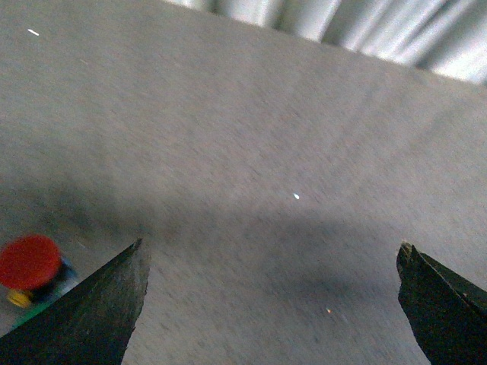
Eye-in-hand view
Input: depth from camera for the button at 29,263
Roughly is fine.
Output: Depth: 180 mm.
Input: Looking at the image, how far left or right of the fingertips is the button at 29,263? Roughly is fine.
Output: 137 mm to the left.
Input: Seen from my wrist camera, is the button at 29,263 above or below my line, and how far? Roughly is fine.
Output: Nudge it 60 mm down.
